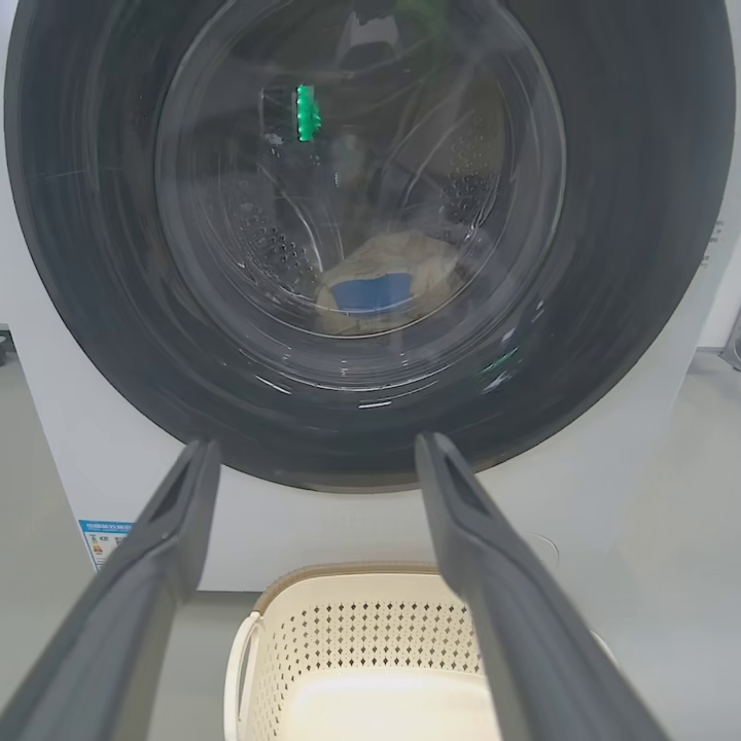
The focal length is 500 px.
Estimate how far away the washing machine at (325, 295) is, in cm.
39.9
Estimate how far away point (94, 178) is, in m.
0.343
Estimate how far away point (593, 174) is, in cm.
32.9
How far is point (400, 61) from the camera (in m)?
0.337
